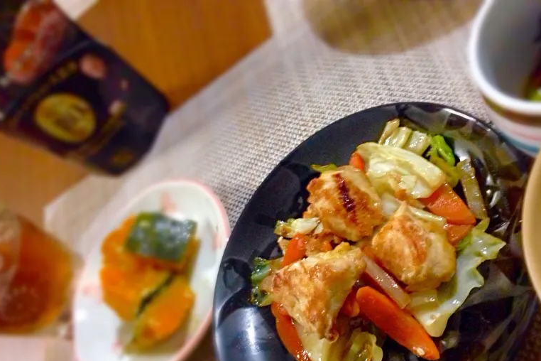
Prompt: Which one is deeper in the image, the grilled chicken piece seen at (318, 288) or the white ceramic bowl seen at (202, 282)?
Response: The white ceramic bowl

Prompt: What's the range from the camera to the simmered kabocha pumpkin seen at (149, 273)? In mm, please. No need to be exact.
Response: Approximately 623 mm

Prompt: Estimate depth: the stir-fried vegetable dish seen at (377, 258). In mm, please. No need to be exact.
Response: Approximately 461 mm

Prompt: Need depth of the point at (382, 348) from the camera. In mm, please. No need to be exact.
Response: Approximately 462 mm

Prompt: Distance from the white ceramic bowl seen at (202, 282) to the stir-fried vegetable dish seen at (377, 258)? In mm, please. No need to be exact.
Response: Approximately 176 mm

Prompt: Does the point at (84, 227) lie farther from the camera than the point at (365, 309)?
Response: Yes

